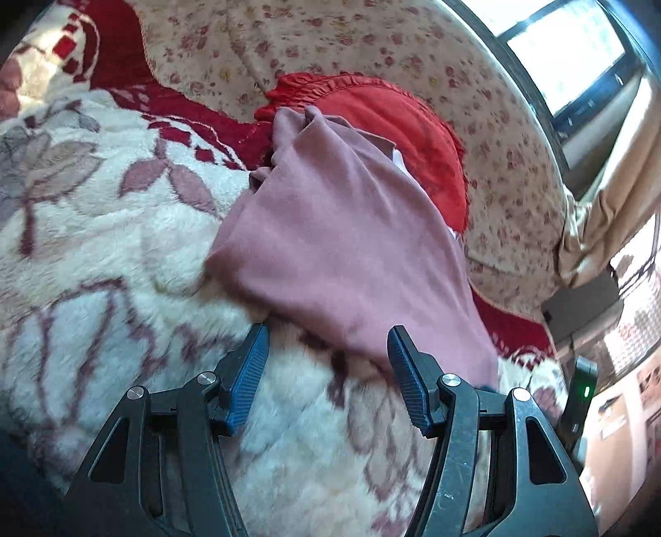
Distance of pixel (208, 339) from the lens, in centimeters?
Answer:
That's 10.7 centimeters.
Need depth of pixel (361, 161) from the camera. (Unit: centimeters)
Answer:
Close to 26.5 centimeters.
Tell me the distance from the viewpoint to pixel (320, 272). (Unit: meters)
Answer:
Close to 0.165 meters.
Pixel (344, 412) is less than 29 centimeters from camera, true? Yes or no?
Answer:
Yes
